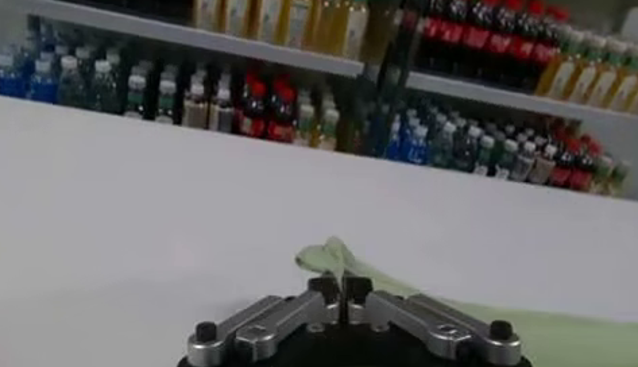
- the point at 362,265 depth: 315 mm
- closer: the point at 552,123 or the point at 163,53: the point at 163,53
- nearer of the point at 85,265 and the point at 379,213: the point at 85,265
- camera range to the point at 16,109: 373 mm
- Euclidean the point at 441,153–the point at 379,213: 981 mm
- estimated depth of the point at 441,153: 1306 mm
